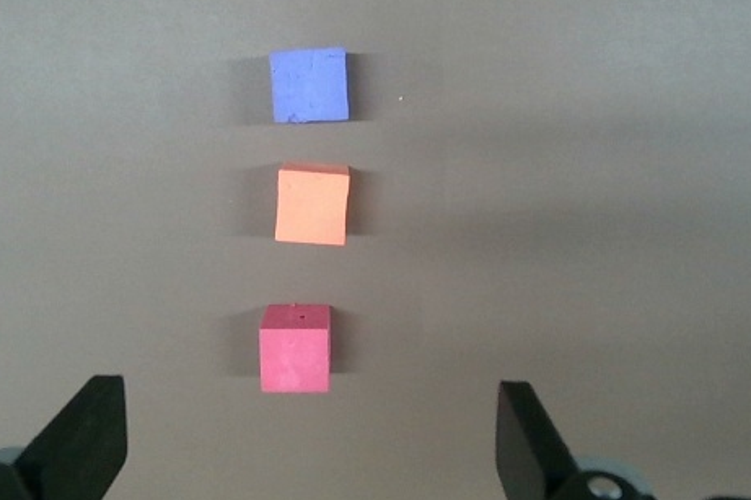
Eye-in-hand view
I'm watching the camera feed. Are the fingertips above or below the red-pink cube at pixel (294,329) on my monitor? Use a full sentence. In the frame, the fingertips are below the red-pink cube at pixel (294,329).
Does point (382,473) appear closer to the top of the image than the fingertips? No.
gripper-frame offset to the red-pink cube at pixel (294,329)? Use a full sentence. Shift 4.1 centimeters to the left, 10.3 centimeters down and 37.6 centimeters forward.
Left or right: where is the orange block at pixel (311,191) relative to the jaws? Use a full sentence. For alignment with the orange block at pixel (311,191), the direction of travel is left.
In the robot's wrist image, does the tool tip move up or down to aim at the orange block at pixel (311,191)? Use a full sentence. For pointing at the orange block at pixel (311,191), the required shift in the wrist image is up.
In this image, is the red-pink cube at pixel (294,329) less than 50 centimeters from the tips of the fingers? yes
